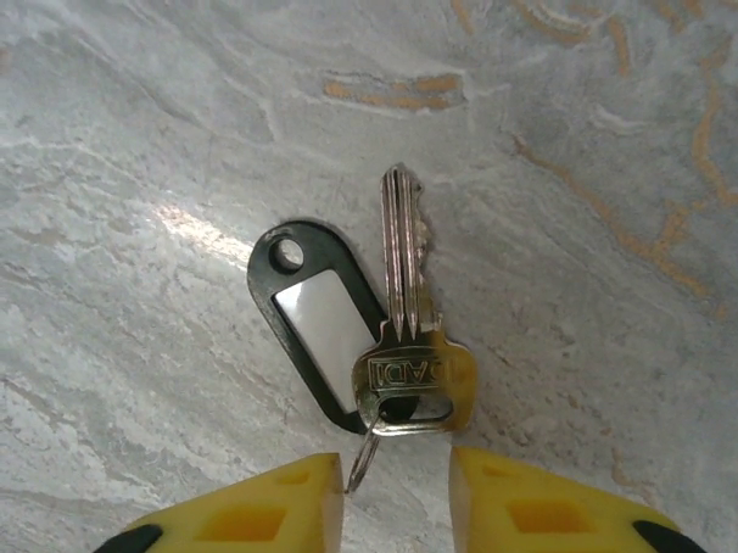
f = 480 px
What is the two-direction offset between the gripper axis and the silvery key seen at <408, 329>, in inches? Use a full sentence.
In the plane perpendicular to the gripper's axis, the tool must move to align with the silvery key seen at <408, 329> by 0.1 inches to the right and 1.0 inches up.
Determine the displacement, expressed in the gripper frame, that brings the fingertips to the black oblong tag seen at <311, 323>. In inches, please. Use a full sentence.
The hand-frame displacement from the fingertips to the black oblong tag seen at <311, 323> is 0.7 inches to the left, 1.0 inches up and 0.7 inches forward.
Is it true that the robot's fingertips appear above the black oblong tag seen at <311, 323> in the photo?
No.
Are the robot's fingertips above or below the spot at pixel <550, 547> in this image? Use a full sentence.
The robot's fingertips appear above the spot at pixel <550, 547> in the image.
